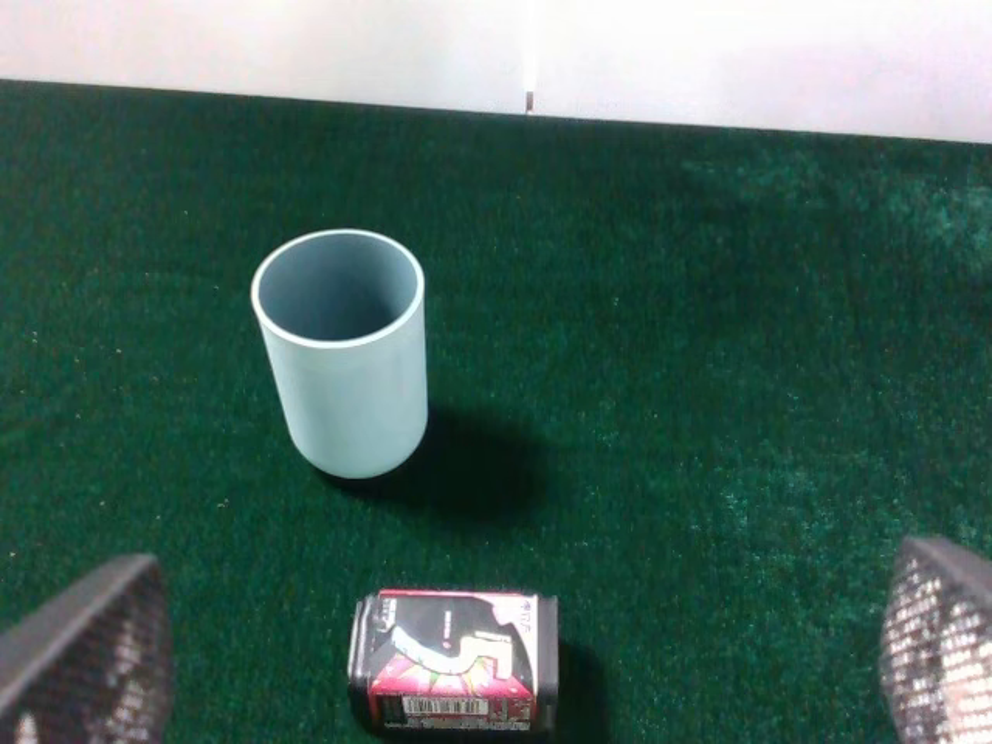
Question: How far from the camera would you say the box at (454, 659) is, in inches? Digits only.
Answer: 13.7

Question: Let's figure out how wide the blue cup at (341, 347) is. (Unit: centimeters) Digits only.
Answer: 6.6

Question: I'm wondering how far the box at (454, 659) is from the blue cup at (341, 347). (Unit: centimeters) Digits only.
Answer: 12.7

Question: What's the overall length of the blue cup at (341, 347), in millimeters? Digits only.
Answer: 114

